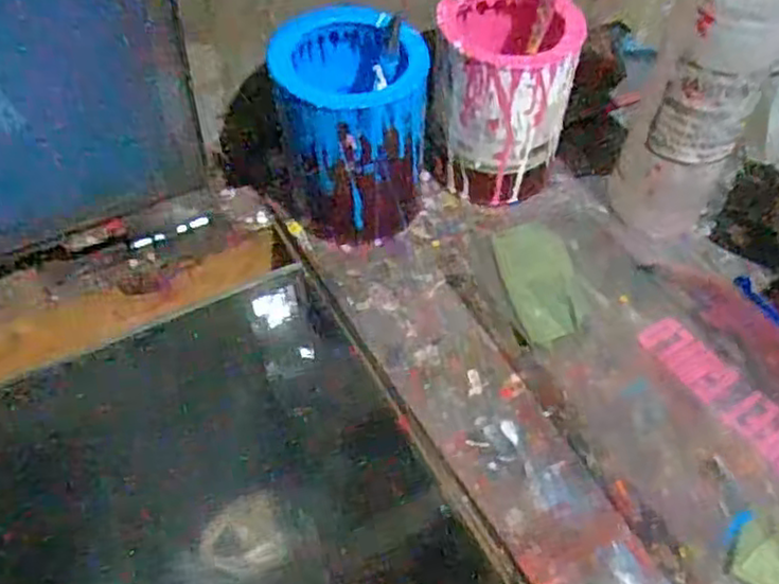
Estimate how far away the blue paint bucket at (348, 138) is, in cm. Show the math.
Opposite edges: (348, 5), (348, 244)
Real span ≈ 18.3 cm
Apparent span = 244 − 5 = 239 px
Focal length ≈ 740 px
Depth = focal length × real span ÷ apparent span = 740 × 18.3 ÷ 239 = 56.7 cm
